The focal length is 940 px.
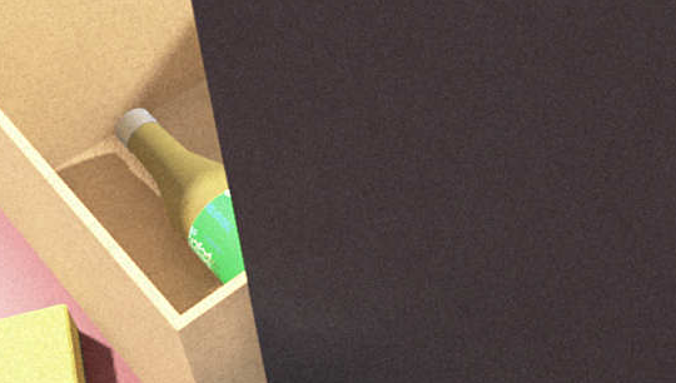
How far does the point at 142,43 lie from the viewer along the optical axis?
2.320 ft

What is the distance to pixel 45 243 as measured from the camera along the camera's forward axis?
607 millimetres

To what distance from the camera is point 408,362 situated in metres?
0.411

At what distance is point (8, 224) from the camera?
70.3 cm

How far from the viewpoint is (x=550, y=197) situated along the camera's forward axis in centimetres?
29.5

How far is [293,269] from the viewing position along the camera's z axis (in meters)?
0.371

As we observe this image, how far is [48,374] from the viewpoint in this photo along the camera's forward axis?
0.590 metres

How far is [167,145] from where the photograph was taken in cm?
68.2

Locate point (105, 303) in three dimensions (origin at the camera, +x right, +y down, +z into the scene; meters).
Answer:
(-0.132, 0.064, 0.538)

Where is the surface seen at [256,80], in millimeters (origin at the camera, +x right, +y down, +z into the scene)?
(-25, -33, 285)

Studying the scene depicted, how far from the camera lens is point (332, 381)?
446 mm
